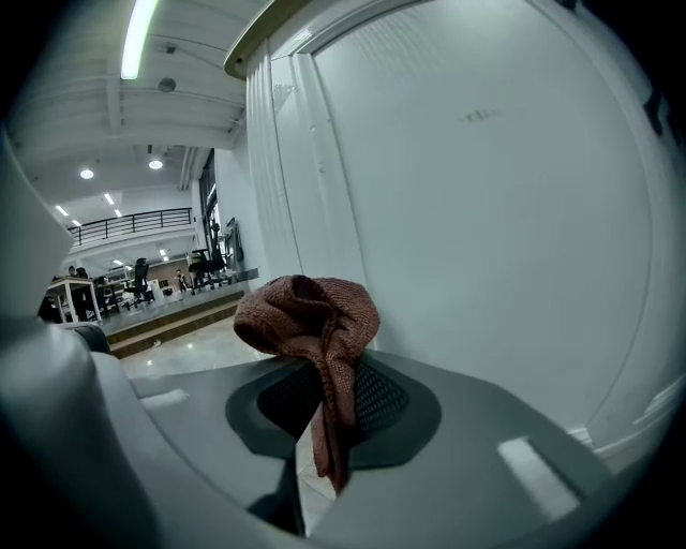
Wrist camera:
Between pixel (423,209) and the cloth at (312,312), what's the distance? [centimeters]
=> Approximately 8.0 cm.
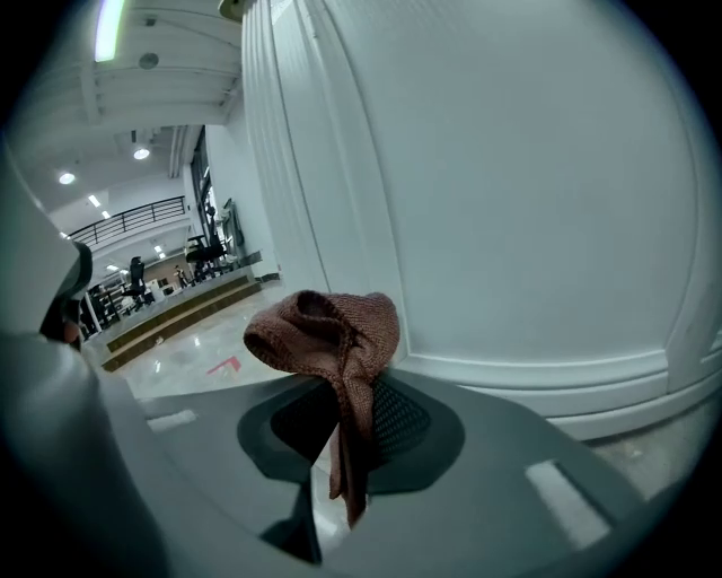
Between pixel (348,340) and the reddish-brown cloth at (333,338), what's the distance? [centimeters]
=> Approximately 0.8 cm.
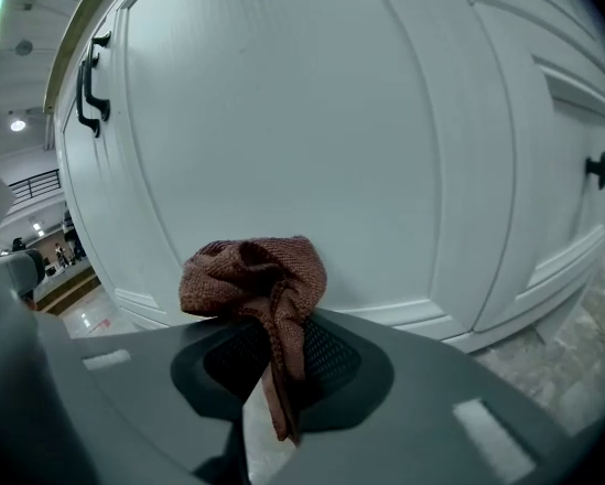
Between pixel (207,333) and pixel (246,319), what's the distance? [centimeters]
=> Approximately 2.3 cm.
